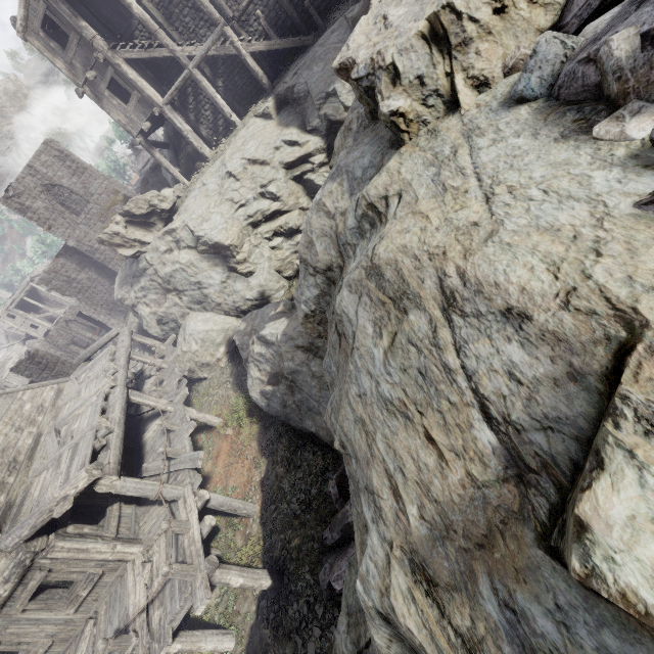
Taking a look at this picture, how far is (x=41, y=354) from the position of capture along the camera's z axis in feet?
63.7

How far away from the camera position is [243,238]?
15.1 meters

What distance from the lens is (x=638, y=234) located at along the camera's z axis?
1333 mm

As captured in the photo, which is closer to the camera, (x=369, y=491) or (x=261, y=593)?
(x=369, y=491)

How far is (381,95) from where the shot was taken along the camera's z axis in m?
2.89

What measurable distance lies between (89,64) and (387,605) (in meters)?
22.3

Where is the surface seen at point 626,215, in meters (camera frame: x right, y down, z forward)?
(1.30, -0.48, 1.41)

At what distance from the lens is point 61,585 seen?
1558 centimetres

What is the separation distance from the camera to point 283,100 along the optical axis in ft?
50.4

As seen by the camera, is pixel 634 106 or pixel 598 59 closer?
pixel 634 106

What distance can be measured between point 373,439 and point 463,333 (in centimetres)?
100

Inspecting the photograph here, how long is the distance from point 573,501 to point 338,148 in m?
6.19

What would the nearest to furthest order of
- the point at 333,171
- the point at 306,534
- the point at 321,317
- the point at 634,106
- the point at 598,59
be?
the point at 634,106, the point at 598,59, the point at 333,171, the point at 321,317, the point at 306,534

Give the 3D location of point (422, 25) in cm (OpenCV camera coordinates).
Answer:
(80, -252, 273)

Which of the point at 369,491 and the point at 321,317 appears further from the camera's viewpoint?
the point at 321,317

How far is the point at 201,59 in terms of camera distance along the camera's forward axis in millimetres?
15188

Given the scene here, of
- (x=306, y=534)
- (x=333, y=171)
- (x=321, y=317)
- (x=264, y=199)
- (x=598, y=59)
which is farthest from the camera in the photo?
(x=264, y=199)

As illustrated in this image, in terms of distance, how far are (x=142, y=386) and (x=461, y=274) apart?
19.6 m

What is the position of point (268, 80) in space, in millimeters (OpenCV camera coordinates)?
(-2853, -11981, 15875)

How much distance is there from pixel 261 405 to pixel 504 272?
10484 millimetres

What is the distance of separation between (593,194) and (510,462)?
1.32 meters

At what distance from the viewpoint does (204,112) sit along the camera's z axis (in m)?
18.4

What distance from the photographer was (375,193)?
9.81 ft
